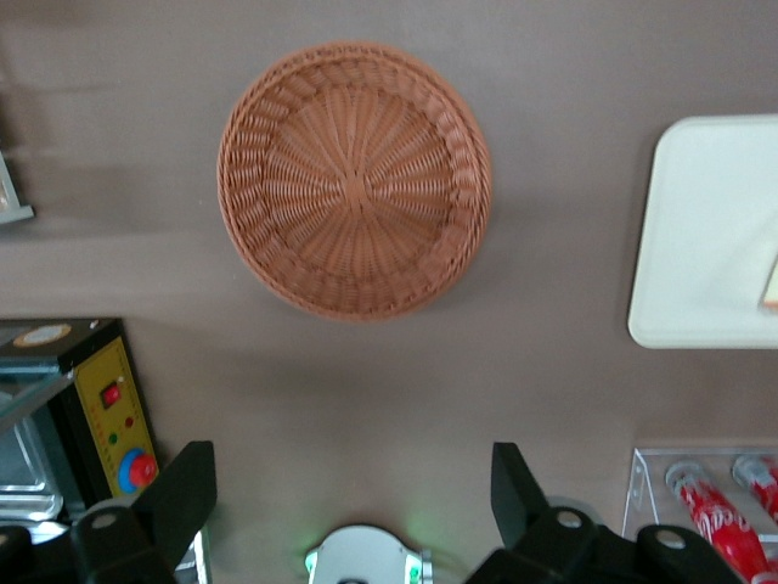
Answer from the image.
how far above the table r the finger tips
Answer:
The drop is 42.1 centimeters.
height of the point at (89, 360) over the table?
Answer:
It's 8.0 centimeters up.
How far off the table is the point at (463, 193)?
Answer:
Its height is 2.5 centimeters.
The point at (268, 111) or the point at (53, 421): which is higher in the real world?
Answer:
It's the point at (53, 421).
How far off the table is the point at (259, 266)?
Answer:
It's 5.2 centimeters up.
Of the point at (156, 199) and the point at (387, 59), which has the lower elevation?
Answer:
It's the point at (156, 199).
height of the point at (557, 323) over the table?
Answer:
Its height is 0.0 centimeters.
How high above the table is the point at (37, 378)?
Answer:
It's 12.8 centimeters up.
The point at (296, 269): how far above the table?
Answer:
It's 1.9 centimeters up.
